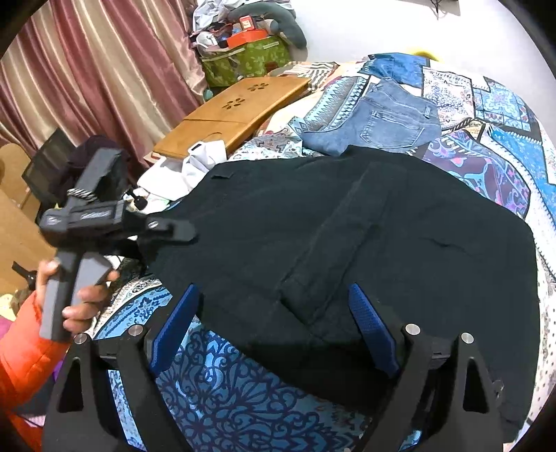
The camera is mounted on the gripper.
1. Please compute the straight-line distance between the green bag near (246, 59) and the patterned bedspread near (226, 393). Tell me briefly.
1.559 m or so.
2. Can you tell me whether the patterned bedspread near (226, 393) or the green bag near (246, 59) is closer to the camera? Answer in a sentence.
The patterned bedspread is closer.
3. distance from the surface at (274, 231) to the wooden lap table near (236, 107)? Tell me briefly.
Just about 0.567 m.
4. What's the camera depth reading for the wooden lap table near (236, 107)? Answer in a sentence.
The camera is 0.574 m from the wooden lap table near (236, 107).
